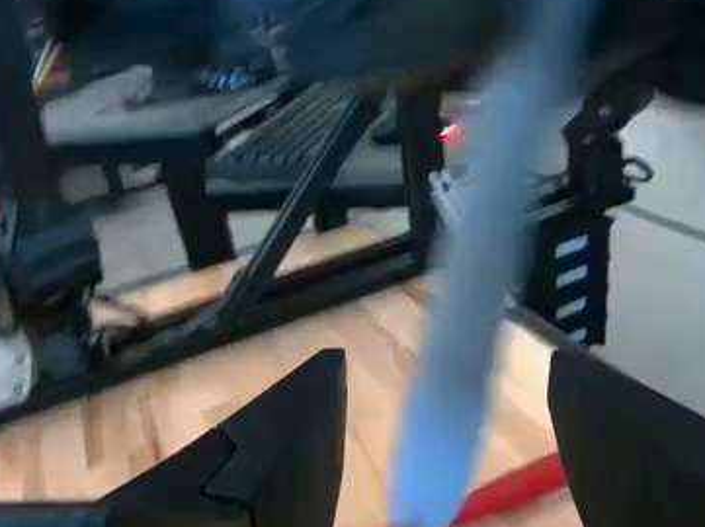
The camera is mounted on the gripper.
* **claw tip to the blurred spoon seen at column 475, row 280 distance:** 0.02 m
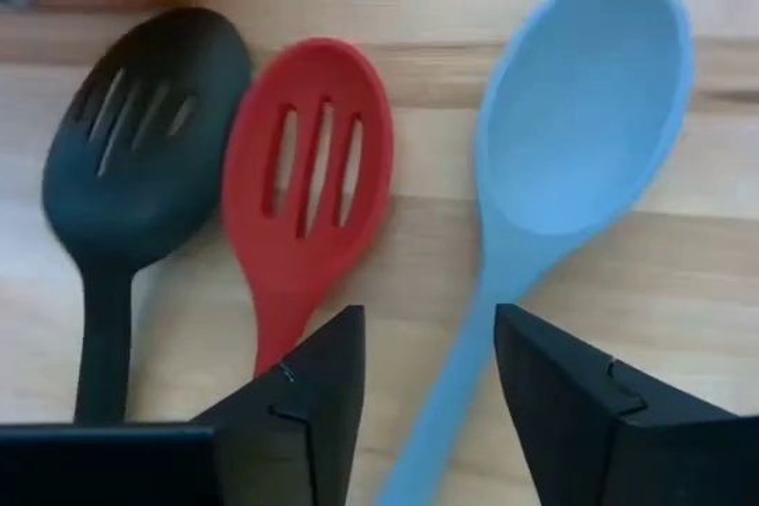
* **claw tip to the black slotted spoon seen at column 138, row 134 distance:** 0.12 m
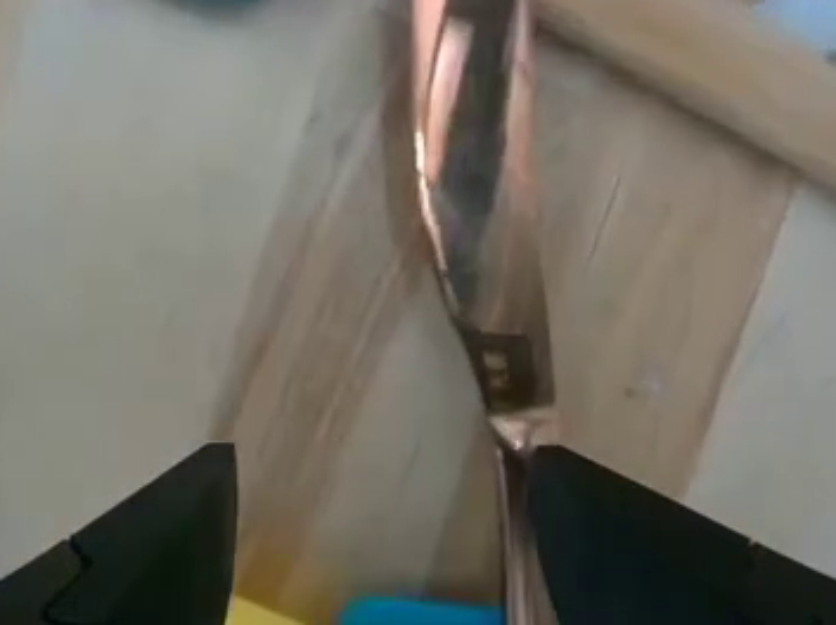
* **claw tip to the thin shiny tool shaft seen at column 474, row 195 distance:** 0.05 m
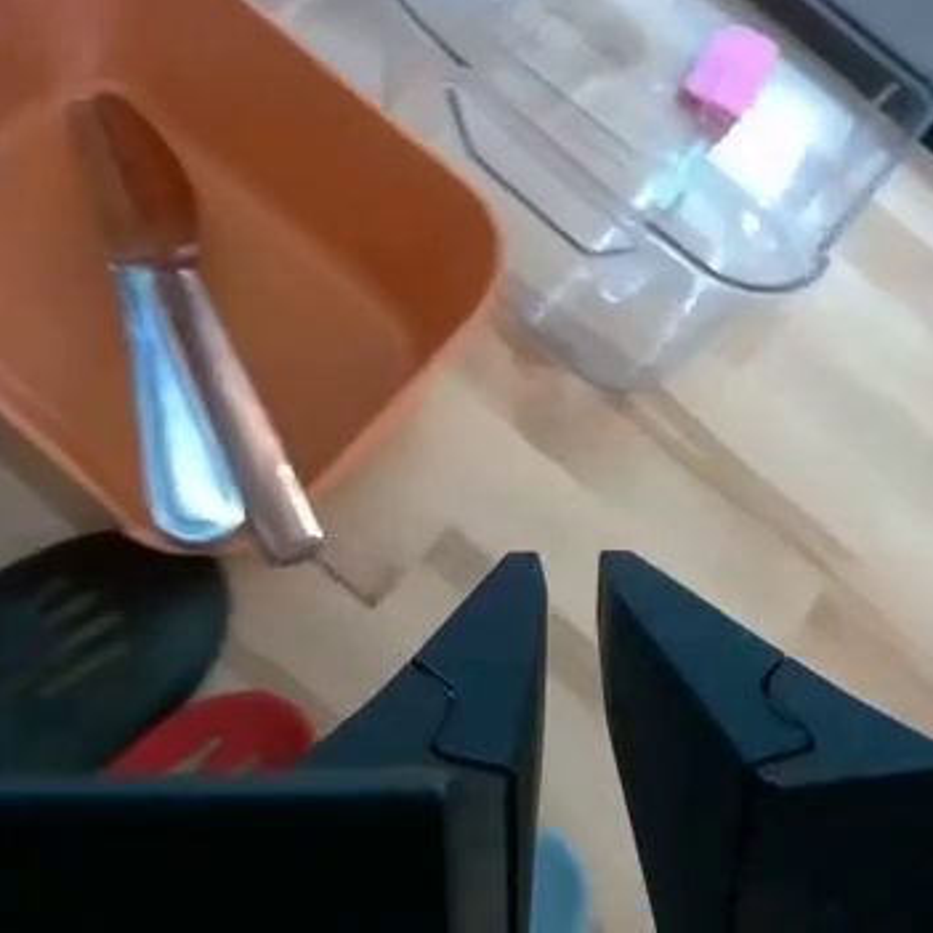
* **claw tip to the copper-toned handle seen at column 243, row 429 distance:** 0.14 m
